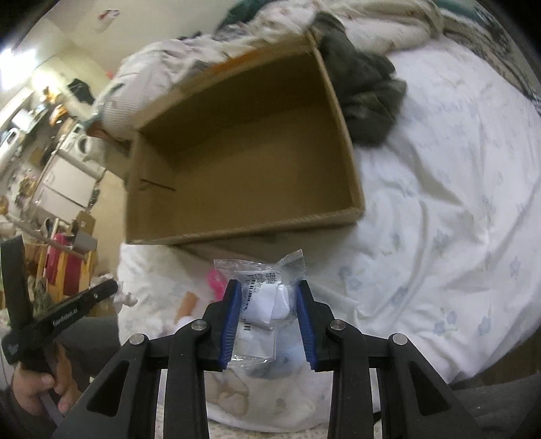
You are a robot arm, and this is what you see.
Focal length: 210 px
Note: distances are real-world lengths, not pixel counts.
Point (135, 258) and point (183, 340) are 36.3 cm apart.
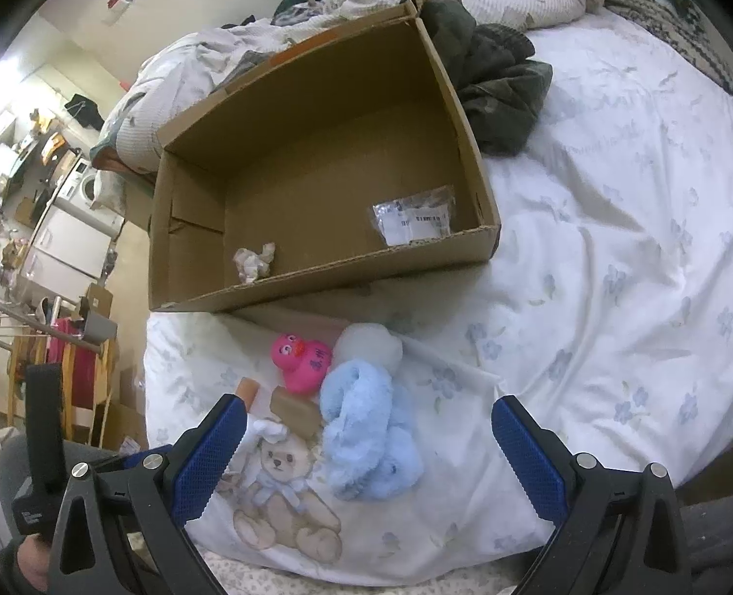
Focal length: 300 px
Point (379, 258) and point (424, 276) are 8.2 cm apart.
